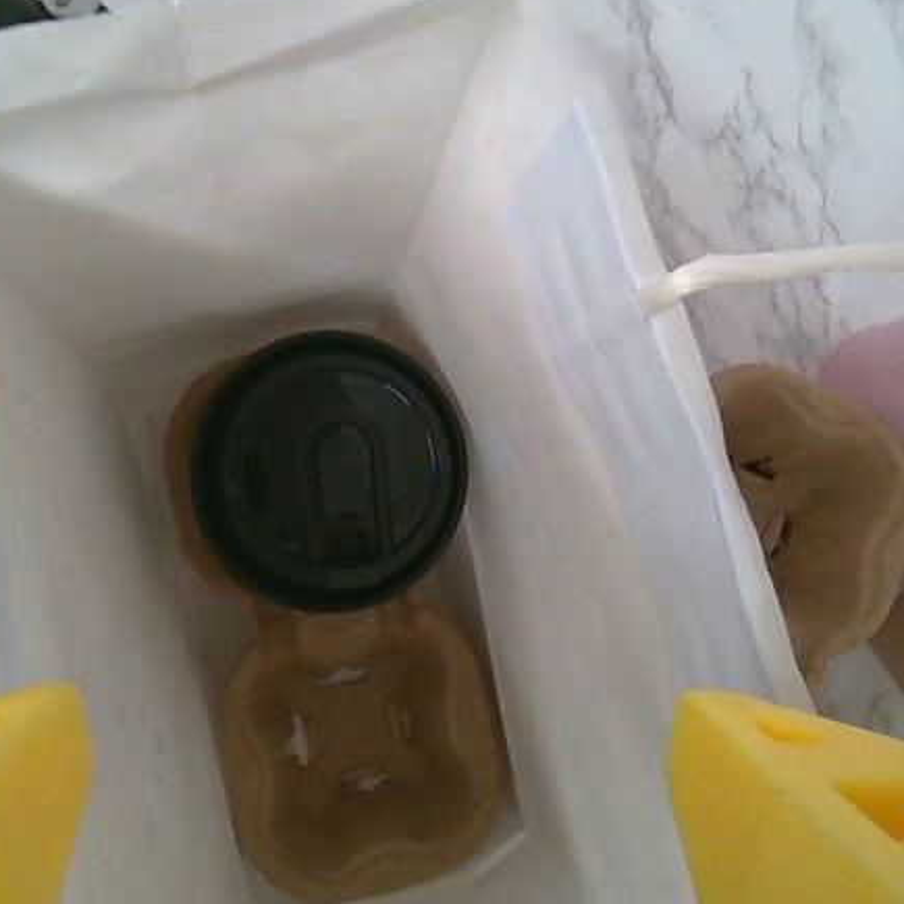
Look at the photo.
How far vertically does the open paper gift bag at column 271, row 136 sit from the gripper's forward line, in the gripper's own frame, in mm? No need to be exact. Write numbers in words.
Fifty millimetres up.

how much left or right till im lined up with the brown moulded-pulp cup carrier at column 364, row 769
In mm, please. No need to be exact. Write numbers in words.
Six millimetres left.

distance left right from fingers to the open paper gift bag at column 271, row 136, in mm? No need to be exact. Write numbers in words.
Twenty-two millimetres left.

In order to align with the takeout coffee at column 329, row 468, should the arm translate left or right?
Left.

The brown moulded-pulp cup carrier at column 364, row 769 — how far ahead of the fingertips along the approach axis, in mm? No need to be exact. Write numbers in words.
One hundred seventy-eight millimetres.

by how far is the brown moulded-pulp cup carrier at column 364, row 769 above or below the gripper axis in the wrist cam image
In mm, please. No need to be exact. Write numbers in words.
Two hundred sixteen millimetres down.

